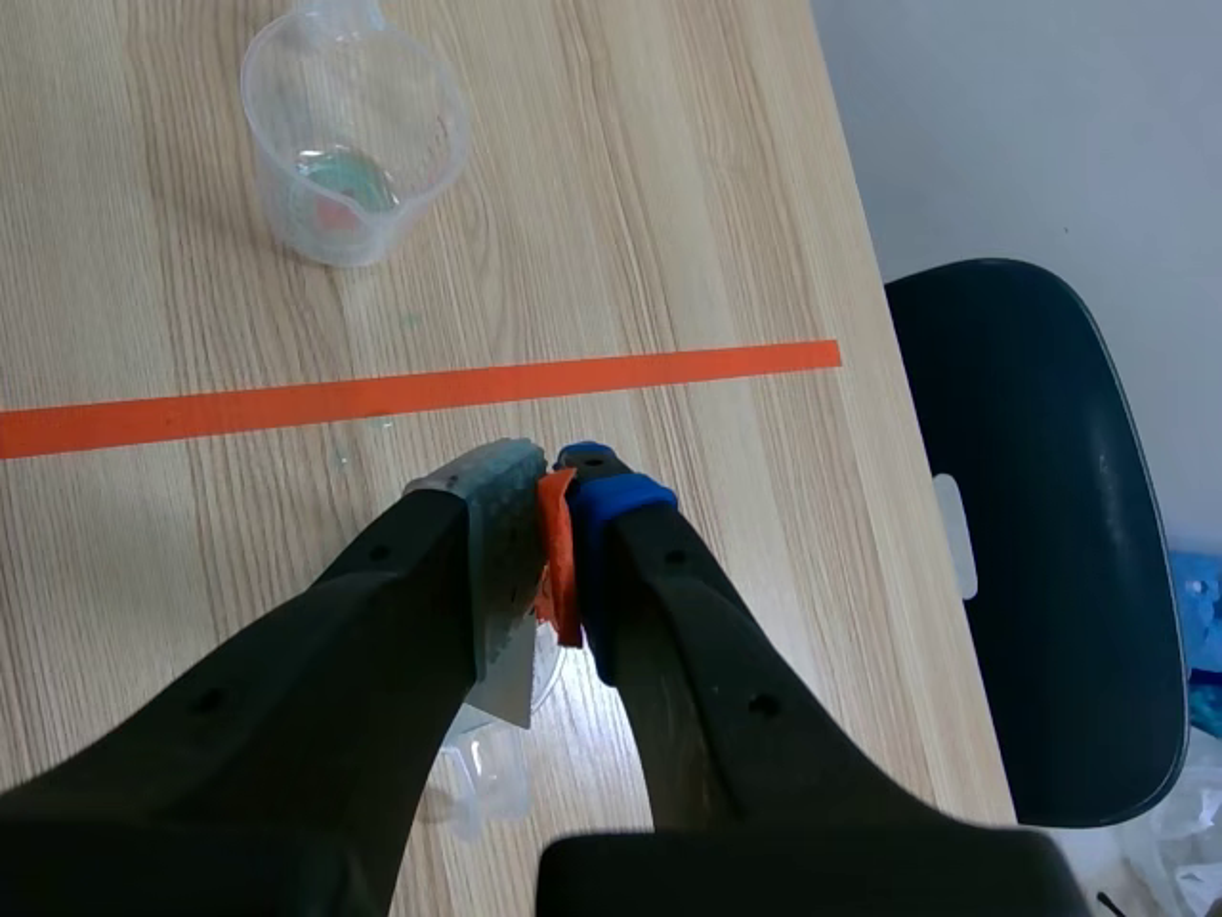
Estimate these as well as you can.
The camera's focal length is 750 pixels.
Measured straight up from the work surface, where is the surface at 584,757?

0.000 m

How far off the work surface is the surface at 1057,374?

0.056 m

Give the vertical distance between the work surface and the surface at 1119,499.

0.063 m

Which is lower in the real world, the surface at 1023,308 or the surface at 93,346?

the surface at 93,346

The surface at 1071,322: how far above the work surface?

0.070 m

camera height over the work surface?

0.391 m

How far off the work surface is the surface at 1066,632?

0.023 m

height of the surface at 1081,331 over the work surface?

0.072 m

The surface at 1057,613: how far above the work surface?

0.020 m

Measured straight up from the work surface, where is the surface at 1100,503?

0.055 m

